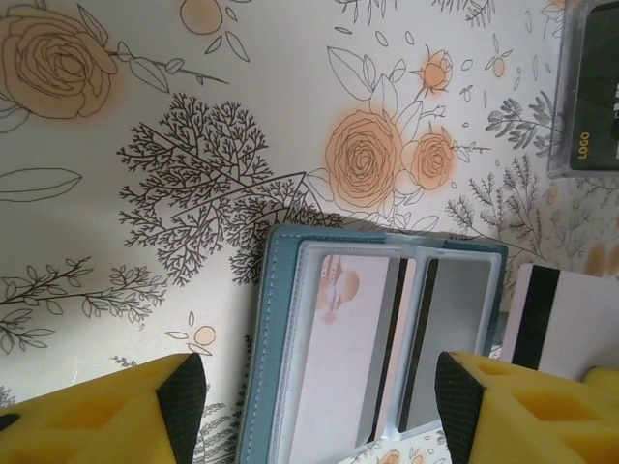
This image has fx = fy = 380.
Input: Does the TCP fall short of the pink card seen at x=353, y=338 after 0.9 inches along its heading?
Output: Yep
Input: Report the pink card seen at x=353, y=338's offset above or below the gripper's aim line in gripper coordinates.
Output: Down: 1.3 inches
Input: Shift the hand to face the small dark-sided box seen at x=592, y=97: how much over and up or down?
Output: Right: 6.3 inches and up: 1.9 inches
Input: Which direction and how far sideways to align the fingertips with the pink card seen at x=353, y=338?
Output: Right: 0.6 inches
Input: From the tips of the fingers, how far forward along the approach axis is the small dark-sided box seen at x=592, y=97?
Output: 6.3 inches
